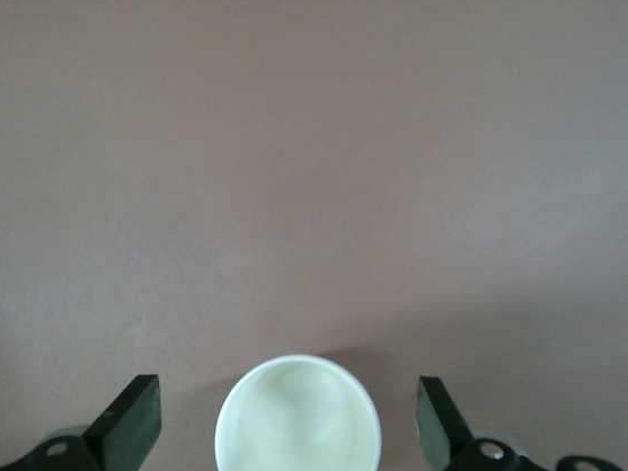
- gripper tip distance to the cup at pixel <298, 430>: 131 mm
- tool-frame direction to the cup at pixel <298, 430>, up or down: down
